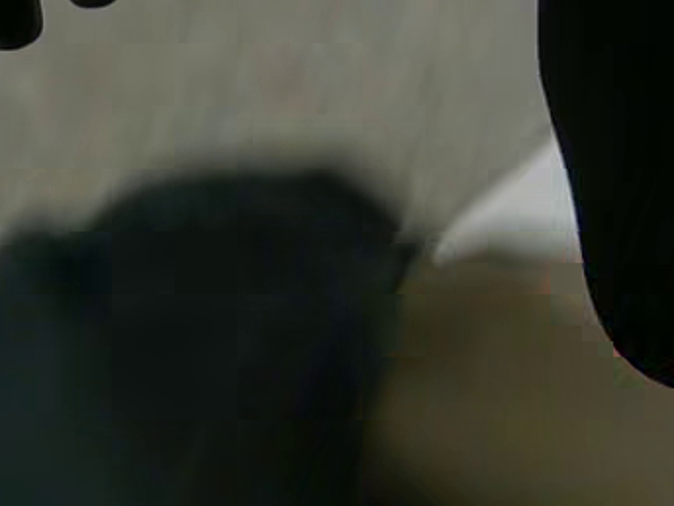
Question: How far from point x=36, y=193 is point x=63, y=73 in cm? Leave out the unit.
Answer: 9

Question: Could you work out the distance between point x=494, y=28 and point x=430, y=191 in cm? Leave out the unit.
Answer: 13

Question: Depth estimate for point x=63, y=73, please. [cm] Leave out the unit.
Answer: 52

